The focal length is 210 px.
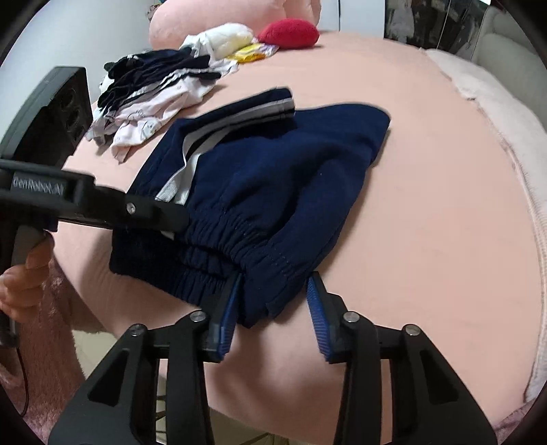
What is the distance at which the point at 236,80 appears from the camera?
1.115 ft

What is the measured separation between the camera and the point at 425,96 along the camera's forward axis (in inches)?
10.64

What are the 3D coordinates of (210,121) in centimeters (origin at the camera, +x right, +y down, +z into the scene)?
(-5.4, -9.2, 16.3)

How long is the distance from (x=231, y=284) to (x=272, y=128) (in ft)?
0.476

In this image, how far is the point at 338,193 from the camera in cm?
13.8

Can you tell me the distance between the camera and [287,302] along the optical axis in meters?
0.115

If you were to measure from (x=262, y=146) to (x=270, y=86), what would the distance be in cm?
22.5

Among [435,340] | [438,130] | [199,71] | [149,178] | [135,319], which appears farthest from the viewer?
[199,71]

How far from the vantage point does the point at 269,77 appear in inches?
12.82

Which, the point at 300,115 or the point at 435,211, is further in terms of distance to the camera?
the point at 300,115

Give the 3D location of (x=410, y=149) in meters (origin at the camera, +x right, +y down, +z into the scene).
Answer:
(0.155, -0.087, 0.188)

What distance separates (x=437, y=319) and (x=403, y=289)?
0.038 m

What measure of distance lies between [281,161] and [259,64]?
42.5 centimetres

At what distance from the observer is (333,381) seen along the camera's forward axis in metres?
0.095

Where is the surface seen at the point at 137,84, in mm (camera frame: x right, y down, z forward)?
(-221, -235, 233)

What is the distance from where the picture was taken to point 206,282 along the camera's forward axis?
12.6 cm

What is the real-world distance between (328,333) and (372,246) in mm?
86

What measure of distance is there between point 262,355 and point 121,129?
1.136 feet

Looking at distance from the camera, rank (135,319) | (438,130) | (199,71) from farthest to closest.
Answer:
1. (199,71)
2. (438,130)
3. (135,319)

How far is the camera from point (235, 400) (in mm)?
94

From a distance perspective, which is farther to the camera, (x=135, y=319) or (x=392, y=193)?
(x=392, y=193)

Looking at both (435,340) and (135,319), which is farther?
(135,319)

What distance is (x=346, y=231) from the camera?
14.6 cm
